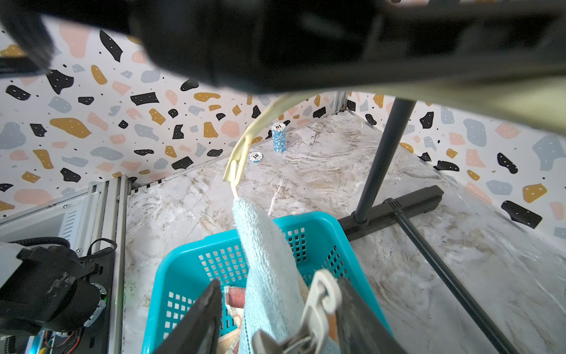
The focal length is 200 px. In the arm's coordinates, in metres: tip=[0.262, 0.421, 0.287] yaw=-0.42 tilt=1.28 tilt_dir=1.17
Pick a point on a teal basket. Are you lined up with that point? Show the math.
Teal basket: pixel (189, 263)
Going straight down, the gripper lands at: (280, 288)
Gap right in the picture ≈ -0.141 m
Gap up in the picture ≈ 0.093 m
Picture right, in the arm's axes = (cos(yaw), sin(yaw)) = (cos(-0.42), sin(-0.42)) = (0.913, -0.408)
Picture up, in the arm's axes = (-sin(yaw), cos(yaw)) = (0.408, 0.913)
Move = gap right × picture right + gap up × picture up = -0.141 × (0.913, -0.408) + 0.093 × (0.408, 0.913) = (-0.091, 0.142) m
Target = tip + move = (0.262, 0.421) + (-0.091, 0.142) = (0.171, 0.563) m
Length of the move = √((-0.091)² + 0.142²) = 0.169 m
Lined up (within 0.02 m)? 0.169 ≥ 0.02, so no
